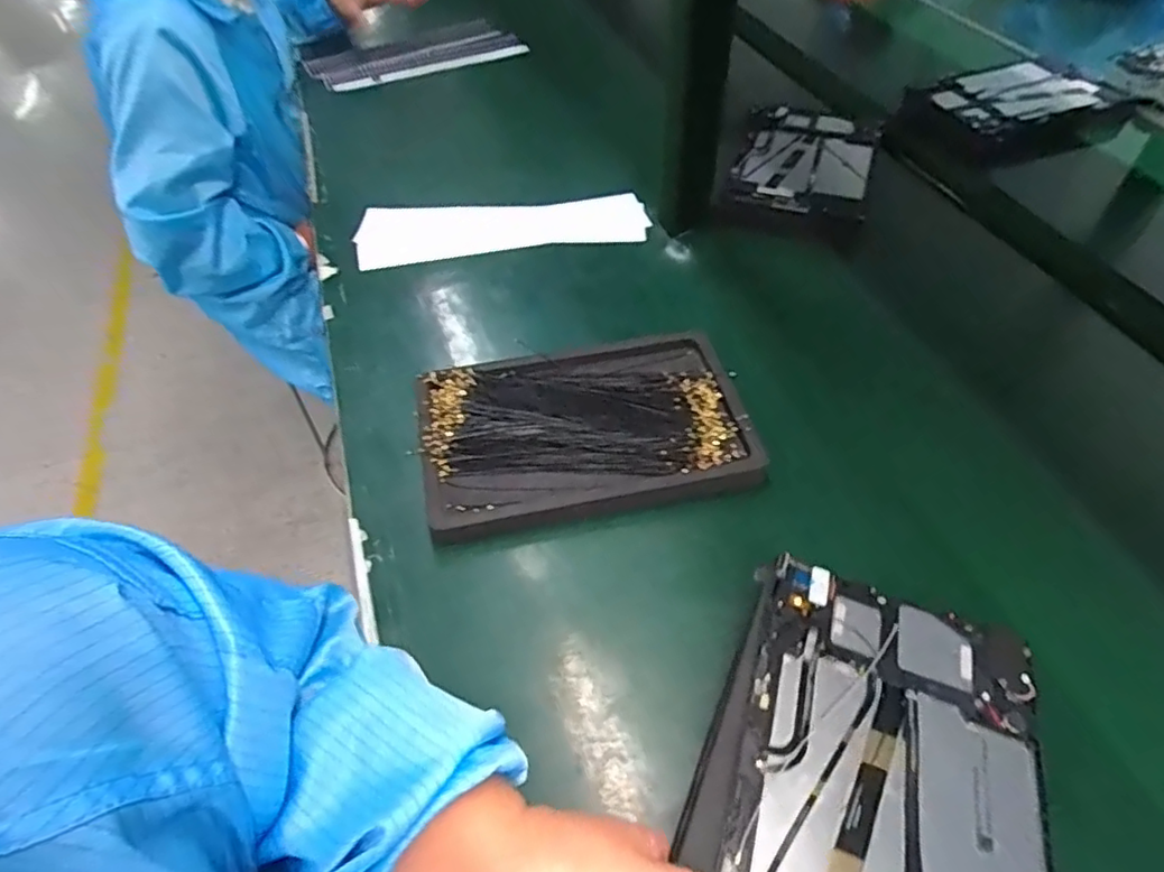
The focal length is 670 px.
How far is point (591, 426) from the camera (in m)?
0.510
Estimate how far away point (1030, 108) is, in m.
0.817
